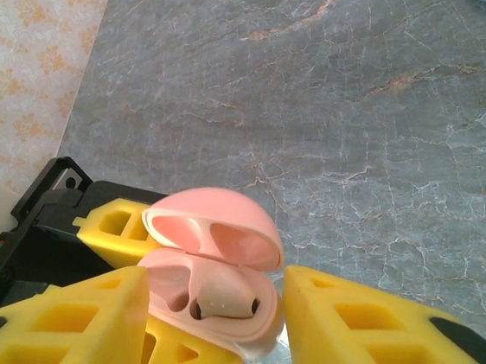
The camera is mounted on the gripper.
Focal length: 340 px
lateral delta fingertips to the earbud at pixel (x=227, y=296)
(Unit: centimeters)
Probably 0.3 centimeters to the right.
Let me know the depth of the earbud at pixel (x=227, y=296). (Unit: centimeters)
About 9.4 centimeters from the camera.
